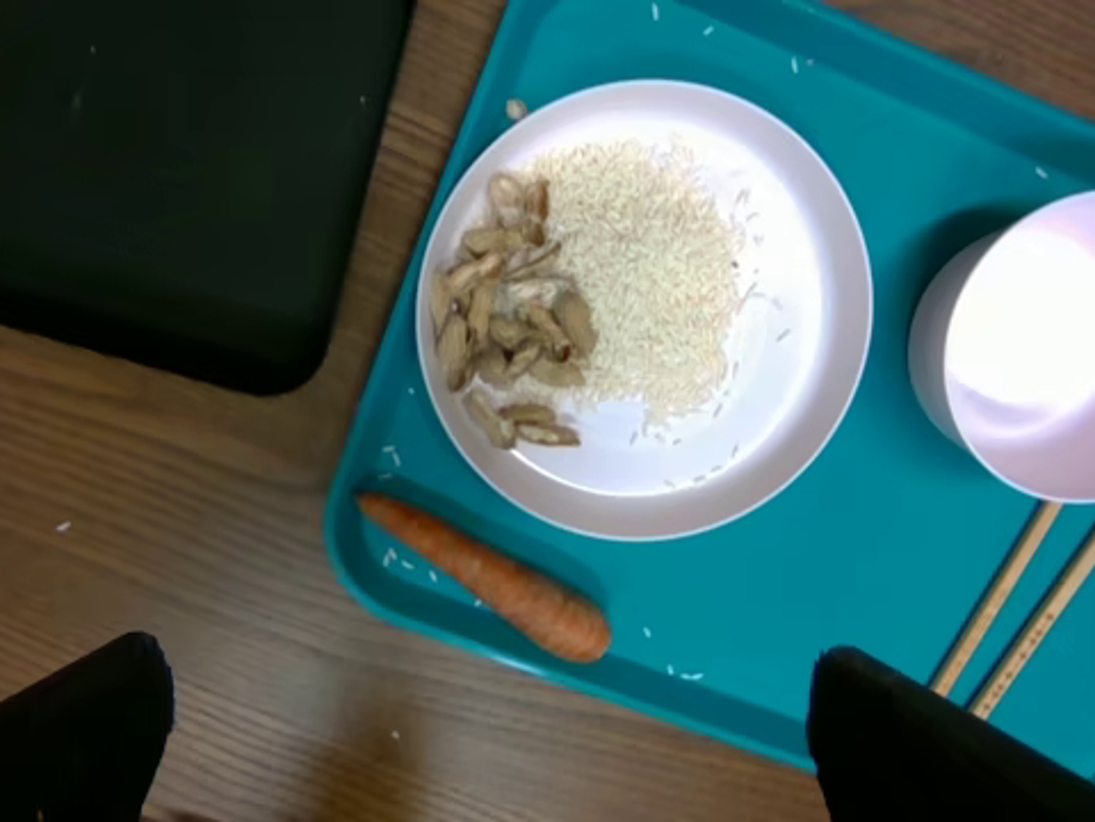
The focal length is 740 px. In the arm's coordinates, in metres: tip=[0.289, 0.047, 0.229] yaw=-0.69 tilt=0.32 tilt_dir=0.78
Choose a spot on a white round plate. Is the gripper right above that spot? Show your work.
White round plate: at (660, 482)
Spot straight below the gripper: (472, 417)
Gap right in the picture ≈ 0.084 m
Gap up in the picture ≈ -0.029 m
Picture right, in the arm's axes = (cos(yaw), sin(yaw)) = (cos(-0.69), sin(-0.69)) = (0.771, -0.637)
Picture up, in the arm's axes = (-sin(yaw), cos(yaw)) = (0.637, 0.771)
Move = gap right · picture right + gap up · picture up = 0.084 · (0.771, -0.637) + (-0.029) · (0.637, 0.771) = (0.046, -0.076) m
New position = tip + move = (0.289, 0.047) + (0.046, -0.076) = (0.335, -0.029) m
Distance to move = √(0.046² + (-0.076)²) = 0.089 m
Lined up (within 0.02 m)? 0.089 ≥ 0.02, so no
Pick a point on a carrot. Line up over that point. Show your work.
Carrot: at (560, 619)
Spot straight below the gripper: (472, 417)
Gap right in the picture ≈ 0.038 m
Gap up in the picture ≈ -0.085 m
Picture right, in the arm's axes = (cos(yaw), sin(yaw)) = (cos(-0.69), sin(-0.69)) = (0.771, -0.637)
Picture up, in the arm's axes = (-sin(yaw), cos(yaw)) = (0.637, 0.771)
Move = gap right · picture right + gap up · picture up = 0.038 · (0.771, -0.637) + (-0.085) · (0.637, 0.771) = (-0.025, -0.090) m
New position = tip + move = (0.289, 0.047) + (-0.025, -0.090) = (0.264, -0.043) m
Distance to move = √((-0.025)² + (-0.090)²) = 0.093 m
Lined up before moving (within 0.02 m)? 0.093 ≥ 0.02, so no
